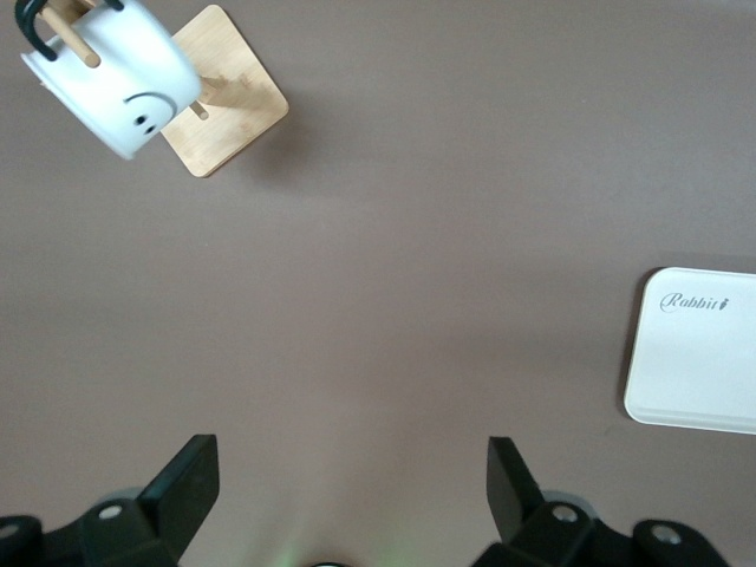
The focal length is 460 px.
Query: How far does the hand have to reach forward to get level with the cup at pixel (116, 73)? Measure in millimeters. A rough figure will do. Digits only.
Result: 153
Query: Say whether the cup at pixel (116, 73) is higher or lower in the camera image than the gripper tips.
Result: higher
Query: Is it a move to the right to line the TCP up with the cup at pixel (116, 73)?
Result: no
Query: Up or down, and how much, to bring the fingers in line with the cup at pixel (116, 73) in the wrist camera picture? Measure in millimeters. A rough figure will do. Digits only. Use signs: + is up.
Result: 192
